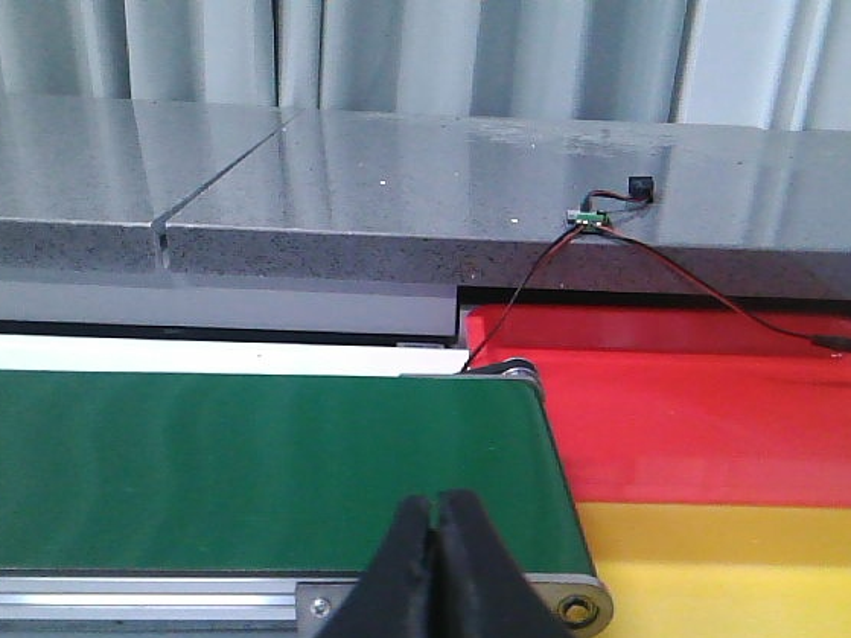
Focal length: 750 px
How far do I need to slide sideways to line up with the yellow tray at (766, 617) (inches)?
right 5.8 inches
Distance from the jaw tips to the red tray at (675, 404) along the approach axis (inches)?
14.9 inches
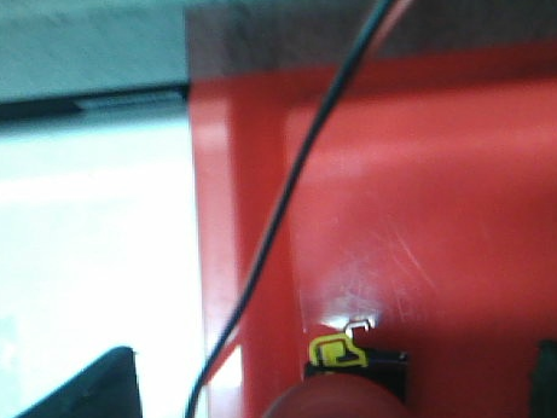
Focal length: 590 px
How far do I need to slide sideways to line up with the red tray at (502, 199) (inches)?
right 2.1 inches
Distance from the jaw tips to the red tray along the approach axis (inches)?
3.7 inches
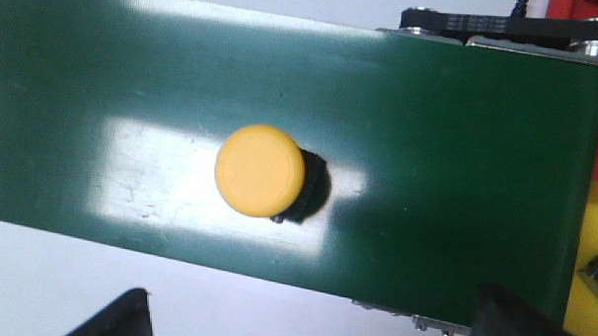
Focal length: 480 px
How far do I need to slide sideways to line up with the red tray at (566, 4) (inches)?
right 5.8 inches
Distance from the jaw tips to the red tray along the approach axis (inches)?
8.5 inches
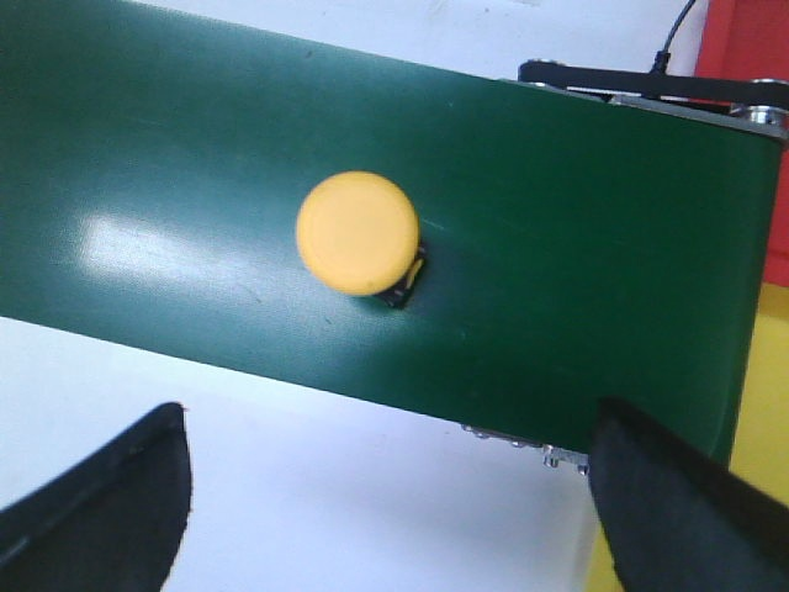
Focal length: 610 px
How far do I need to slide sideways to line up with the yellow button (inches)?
left 0.5 inches
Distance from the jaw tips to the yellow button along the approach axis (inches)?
3.0 inches
